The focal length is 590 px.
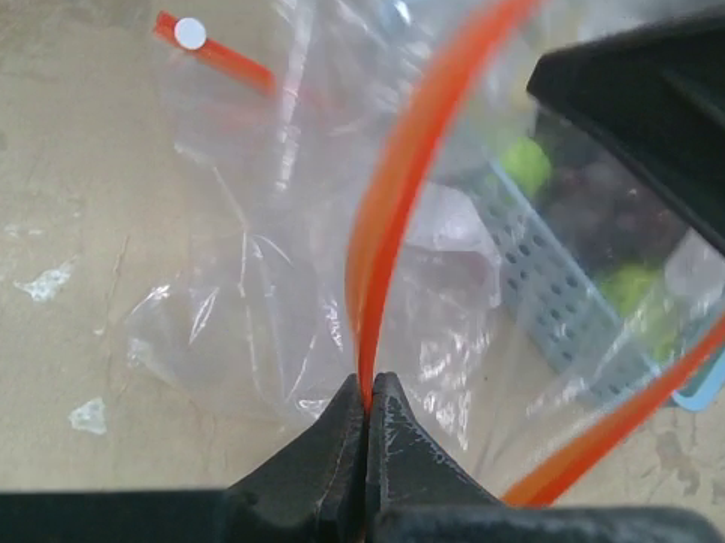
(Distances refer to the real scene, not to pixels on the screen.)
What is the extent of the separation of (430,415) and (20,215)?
246 mm

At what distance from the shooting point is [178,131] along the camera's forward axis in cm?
35.3

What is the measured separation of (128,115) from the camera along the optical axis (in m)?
0.346

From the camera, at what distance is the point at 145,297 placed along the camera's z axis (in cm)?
31.5

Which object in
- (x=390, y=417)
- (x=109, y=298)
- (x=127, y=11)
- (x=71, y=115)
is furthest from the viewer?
(x=127, y=11)

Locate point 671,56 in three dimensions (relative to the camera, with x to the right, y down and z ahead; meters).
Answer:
(0.073, -0.051, 0.134)

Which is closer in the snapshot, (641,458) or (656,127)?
(656,127)

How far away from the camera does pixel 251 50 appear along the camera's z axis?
390mm

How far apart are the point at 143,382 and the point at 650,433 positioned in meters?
0.337

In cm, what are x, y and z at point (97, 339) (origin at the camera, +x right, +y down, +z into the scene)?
(-13.2, 3.4, 30.0)

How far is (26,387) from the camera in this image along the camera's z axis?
283 mm

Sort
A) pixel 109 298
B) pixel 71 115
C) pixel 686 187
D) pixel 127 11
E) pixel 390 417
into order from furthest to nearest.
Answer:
pixel 127 11 > pixel 71 115 > pixel 109 298 > pixel 686 187 > pixel 390 417

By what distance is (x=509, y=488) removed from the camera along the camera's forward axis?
351 millimetres

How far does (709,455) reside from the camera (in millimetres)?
412

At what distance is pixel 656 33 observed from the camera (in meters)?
0.134

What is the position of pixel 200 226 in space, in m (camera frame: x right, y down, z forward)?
(-0.091, -0.025, 0.339)

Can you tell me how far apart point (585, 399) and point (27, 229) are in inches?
13.63

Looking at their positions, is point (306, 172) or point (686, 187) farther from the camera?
point (306, 172)

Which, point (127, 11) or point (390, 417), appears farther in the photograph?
point (127, 11)

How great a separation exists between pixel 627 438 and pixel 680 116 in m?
0.317

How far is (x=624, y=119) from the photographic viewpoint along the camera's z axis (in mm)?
148

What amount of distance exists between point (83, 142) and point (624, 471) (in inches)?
15.52

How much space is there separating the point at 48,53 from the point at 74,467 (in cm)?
22.6
